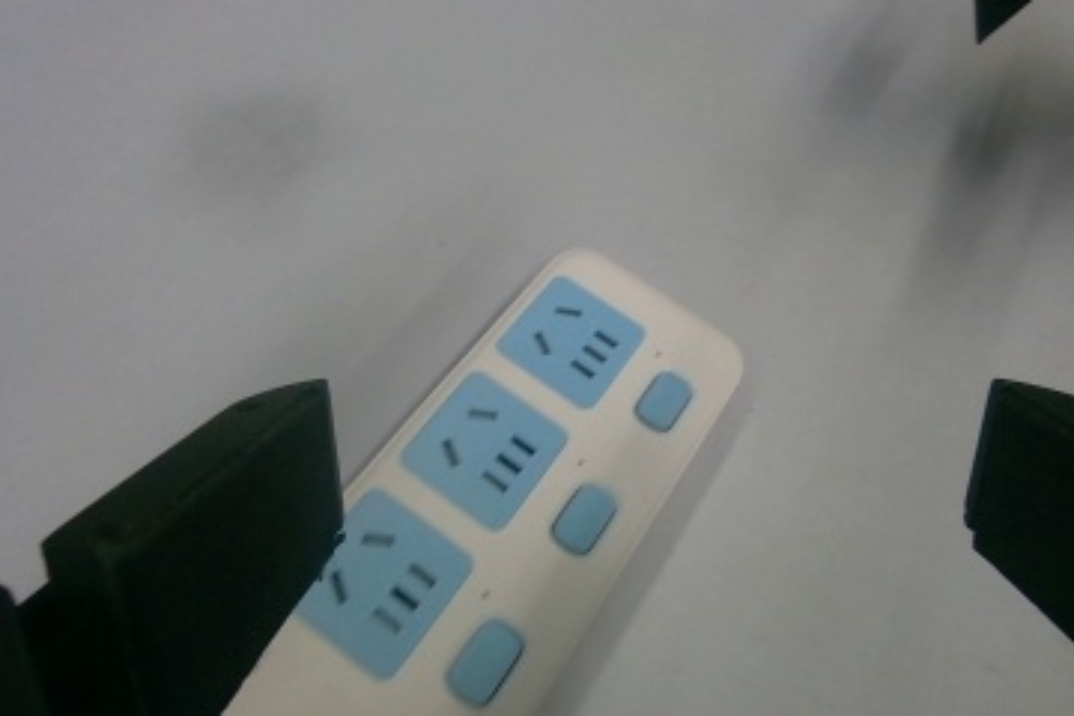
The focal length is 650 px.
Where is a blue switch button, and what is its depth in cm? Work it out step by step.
Location: (490, 654)
Edge pixels: (463, 647), (505, 675)
Span in the image = √((505 − 463)² + (675 − 647)²) = 50 px
True span ≈ 1.2 cm
Distance = focal length × true span / span in the image = 650 × 1.2 / 50 = 15.6 cm
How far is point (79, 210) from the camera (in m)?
0.221
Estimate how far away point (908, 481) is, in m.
0.217
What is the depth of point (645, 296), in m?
0.202
